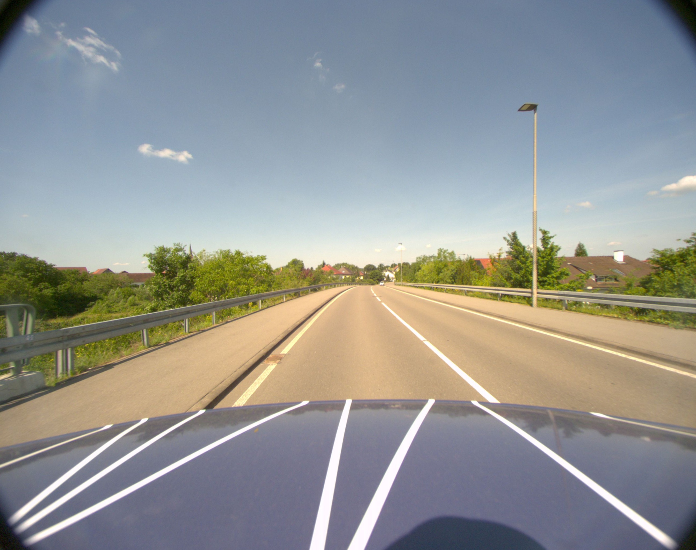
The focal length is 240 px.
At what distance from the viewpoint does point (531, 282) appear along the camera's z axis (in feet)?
38.3

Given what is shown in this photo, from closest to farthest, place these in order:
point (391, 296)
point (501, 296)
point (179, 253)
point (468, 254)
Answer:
point (501, 296)
point (179, 253)
point (391, 296)
point (468, 254)

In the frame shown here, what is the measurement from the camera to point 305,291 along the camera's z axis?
21.4 metres

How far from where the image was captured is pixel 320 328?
8026mm

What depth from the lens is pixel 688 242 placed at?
8685mm

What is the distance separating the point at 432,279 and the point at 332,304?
48.3 ft

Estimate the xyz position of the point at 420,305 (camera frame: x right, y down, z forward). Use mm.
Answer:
(3866, 1522, 13262)

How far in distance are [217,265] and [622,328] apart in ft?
68.2

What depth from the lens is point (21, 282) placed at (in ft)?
167

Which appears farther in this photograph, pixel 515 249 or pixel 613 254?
pixel 613 254

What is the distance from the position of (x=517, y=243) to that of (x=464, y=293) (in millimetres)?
5706

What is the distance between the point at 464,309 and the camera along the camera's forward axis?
1100 centimetres

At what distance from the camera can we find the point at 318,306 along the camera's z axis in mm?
13247

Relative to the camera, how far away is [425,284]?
1069 inches

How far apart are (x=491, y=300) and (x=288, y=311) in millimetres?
10903

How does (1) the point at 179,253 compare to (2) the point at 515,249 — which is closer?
(2) the point at 515,249

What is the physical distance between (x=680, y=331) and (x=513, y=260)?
25.8 ft

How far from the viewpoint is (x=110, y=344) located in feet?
14.1

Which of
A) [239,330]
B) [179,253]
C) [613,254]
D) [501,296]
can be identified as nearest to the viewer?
[239,330]

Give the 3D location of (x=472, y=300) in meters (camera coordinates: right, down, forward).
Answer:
(7.06, 1.33, 13.94)

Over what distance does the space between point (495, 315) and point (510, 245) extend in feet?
23.0

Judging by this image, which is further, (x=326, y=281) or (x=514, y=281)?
(x=326, y=281)

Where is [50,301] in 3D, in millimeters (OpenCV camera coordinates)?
(-71544, 5773, 58547)
